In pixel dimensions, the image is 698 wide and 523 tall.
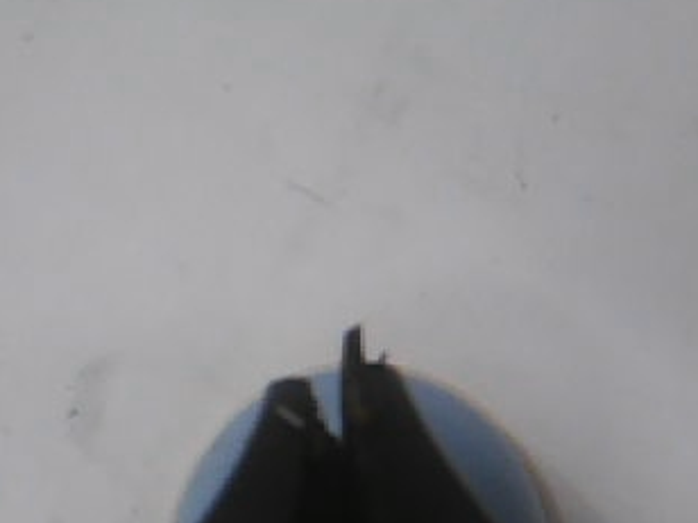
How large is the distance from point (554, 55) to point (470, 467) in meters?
0.088

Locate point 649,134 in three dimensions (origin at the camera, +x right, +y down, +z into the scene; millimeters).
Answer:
(56, -24, 210)

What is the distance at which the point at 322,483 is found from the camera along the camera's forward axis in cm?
9.5

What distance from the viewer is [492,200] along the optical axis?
0.682 ft

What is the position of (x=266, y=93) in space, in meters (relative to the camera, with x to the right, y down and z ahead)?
(-0.016, -0.032, 0.214)

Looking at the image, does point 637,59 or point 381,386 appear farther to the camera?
point 637,59

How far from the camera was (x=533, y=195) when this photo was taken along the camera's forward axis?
208 millimetres

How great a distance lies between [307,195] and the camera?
0.209 metres

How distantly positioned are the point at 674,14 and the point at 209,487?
0.125 meters

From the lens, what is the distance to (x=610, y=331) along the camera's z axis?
202 mm

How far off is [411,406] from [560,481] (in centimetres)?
9.6

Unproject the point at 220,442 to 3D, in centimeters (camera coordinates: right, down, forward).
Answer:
(-2.0, 2.8, 17.7)

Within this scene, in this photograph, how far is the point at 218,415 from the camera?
0.200 m

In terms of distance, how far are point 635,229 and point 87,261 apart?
0.332 feet

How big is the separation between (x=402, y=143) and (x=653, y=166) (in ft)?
0.153

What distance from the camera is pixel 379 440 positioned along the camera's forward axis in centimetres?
9.9

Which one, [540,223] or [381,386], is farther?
[540,223]

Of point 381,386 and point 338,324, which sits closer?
point 381,386

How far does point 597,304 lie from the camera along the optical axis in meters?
0.203

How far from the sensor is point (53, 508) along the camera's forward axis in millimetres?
197
